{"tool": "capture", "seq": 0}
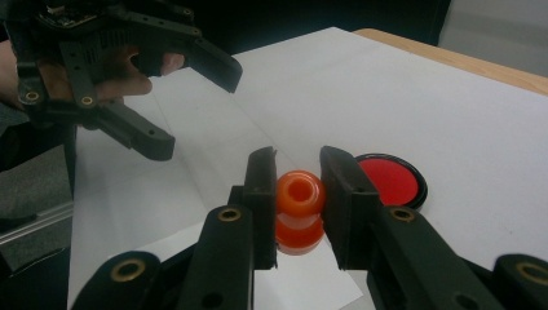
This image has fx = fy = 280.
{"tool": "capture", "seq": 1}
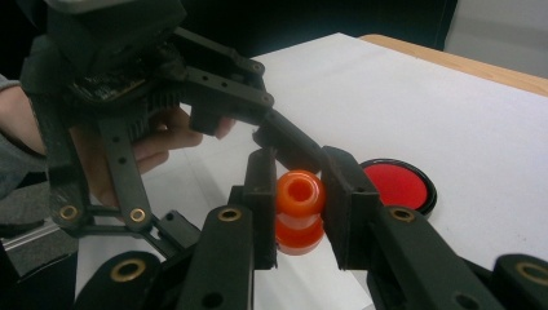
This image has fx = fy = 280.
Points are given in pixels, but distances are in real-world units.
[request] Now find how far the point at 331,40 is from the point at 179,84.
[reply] 19.0 inches
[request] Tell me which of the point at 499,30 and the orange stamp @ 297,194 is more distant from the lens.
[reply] The point at 499,30
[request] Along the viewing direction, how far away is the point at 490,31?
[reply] 52.4 inches
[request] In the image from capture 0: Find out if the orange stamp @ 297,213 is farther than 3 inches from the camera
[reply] Yes
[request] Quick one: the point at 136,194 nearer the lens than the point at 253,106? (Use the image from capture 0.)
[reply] Yes
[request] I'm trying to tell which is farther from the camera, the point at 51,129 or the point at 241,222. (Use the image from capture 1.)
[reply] The point at 51,129
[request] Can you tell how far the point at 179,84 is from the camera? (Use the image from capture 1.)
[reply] 5.4 inches
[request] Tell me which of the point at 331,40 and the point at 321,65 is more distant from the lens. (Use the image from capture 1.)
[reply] The point at 331,40
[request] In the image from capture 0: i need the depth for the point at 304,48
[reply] 19.9 inches
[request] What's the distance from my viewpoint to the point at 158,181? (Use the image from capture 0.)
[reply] 10.8 inches
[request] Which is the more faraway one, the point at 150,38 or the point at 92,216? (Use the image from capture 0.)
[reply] The point at 92,216
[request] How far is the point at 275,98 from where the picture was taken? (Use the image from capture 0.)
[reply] 14.8 inches
